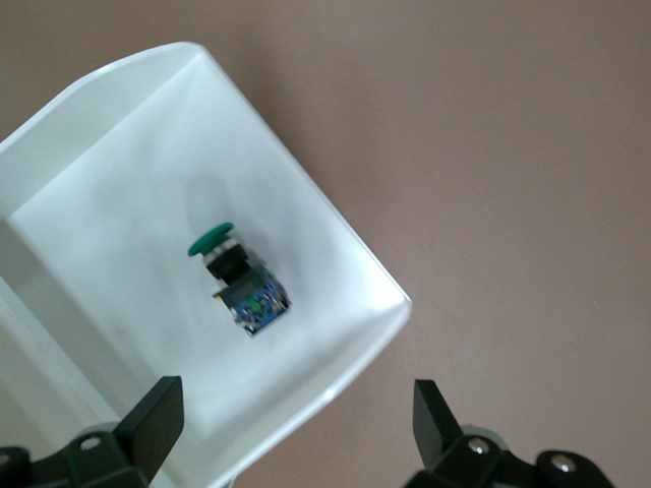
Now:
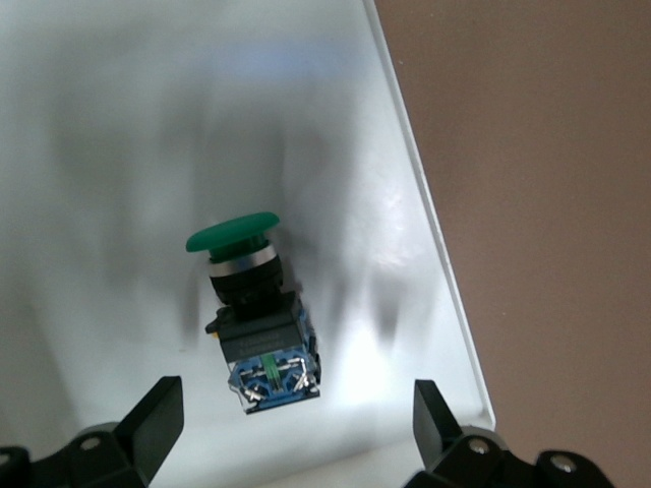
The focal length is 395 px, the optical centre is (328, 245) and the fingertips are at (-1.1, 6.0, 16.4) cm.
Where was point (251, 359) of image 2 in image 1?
[241, 303]
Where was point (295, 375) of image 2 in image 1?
[271, 305]
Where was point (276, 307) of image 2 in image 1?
[245, 269]
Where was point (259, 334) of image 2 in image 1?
[240, 287]
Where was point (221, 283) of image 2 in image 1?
[211, 266]
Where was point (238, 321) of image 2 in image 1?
[227, 284]
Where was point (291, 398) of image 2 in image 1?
[272, 318]
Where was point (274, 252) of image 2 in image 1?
[236, 242]
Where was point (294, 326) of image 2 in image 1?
[258, 276]
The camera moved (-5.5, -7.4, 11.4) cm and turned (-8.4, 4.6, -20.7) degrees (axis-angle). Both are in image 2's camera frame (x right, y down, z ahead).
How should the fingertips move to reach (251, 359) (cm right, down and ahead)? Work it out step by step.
Same point in image 1: (241, 303)
Lens distortion: small
Without the rotation = (241, 303) rotated by (8.4, -4.6, 20.7) degrees = (203, 206)
Shift in y = 206 - 359 = -153 px
Pixels from centre = 206 - 245 = -39 px
Depth = (focal length * move down - pixels from centre * move ahead) / shift = (395 * (-7.4) - (-39) * 11.4) / (-153) = (-2923 - (-444.6)) / (-153) = -2478.4 / (-153) = 16.2 cm
Right of the camera = (x - centre x) * depth / focal length = (251 - 328) * 16.2 / 395 = -3.2 cm
Down from the camera = (y - centre y) * depth / focal length = (359 - 245) * 16.2 / 395 = 4.7 cm
From the fingertips = (right, down, depth) - fingertips = (-3.2, 4.7, 16.2) - (-1.1, 6.0, 16.4) = (-2.1, -1.3, -0.2) cm
Is that point where the fingertips would close? maybe
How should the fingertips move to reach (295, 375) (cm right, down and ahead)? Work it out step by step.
Same point in image 1: (271, 305)
Lens distortion: small
Without the rotation = (271, 305) rotated by (8.4, -4.6, 20.7) degrees = (232, 218)
Shift in y = 218 - 375 = -157 px
Pixels from centre = 218 - 245 = -27 px
Depth = (focal length * move down - pixels from centre * move ahead) / shift = (395 * (-7.4) - (-27) * 11.4) / (-157) = (-2923 - (-307.8)) / (-157) = -2615.2 / (-157) = 16.7 cm
Right of the camera = (x - centre x) * depth / focal length = (295 - 328) * 16.7 / 395 = -1.4 cm
Down from the camera = (y - centre y) * depth / focal length = (375 - 245) * 16.7 / 395 = 5.5 cm
From the fingertips = (right, down, depth) - fingertips = (-1.4, 5.5, 16.7) - (-1.1, 6.0, 16.4) = (-0.3, -0.5, 0.3) cm
Is that point where the fingertips would close? yes
